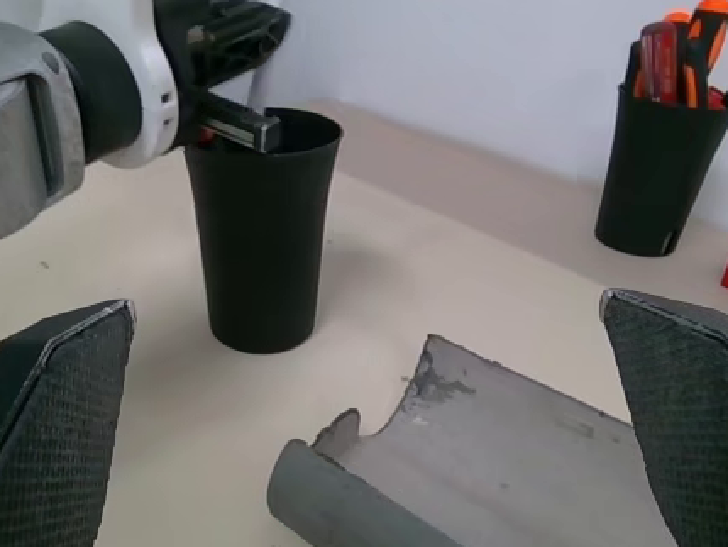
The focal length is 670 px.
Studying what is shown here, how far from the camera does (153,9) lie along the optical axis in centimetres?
22.8

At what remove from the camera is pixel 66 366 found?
7.4 cm

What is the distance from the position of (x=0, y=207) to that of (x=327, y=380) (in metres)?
0.187

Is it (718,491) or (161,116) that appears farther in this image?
(161,116)

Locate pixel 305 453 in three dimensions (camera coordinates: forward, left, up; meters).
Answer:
(0.244, 0.022, -0.066)

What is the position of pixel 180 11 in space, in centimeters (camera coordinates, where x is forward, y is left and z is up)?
(24.1, 6.7, 9.7)

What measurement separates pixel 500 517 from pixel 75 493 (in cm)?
22.4

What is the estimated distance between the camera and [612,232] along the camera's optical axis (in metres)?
0.527

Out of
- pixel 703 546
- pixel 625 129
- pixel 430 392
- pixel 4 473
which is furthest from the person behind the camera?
pixel 625 129

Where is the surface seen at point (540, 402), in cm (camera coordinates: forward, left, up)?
(32.4, -8.3, -6.1)

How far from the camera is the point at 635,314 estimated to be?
0.318ft

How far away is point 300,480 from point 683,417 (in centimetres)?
18.1

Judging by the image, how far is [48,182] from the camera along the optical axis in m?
0.210

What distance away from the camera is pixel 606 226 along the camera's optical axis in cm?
52.8

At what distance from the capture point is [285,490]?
9.74 inches

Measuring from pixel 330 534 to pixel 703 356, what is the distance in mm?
187

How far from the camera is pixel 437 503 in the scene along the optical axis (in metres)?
0.270

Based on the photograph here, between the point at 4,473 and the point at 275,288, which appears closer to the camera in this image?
the point at 4,473

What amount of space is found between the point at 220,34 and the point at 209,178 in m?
0.062

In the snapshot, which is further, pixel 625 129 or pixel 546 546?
pixel 625 129

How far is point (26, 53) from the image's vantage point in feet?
0.635

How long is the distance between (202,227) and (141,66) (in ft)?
0.359

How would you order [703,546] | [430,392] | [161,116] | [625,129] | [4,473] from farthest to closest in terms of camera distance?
[625,129] → [430,392] → [161,116] → [703,546] → [4,473]
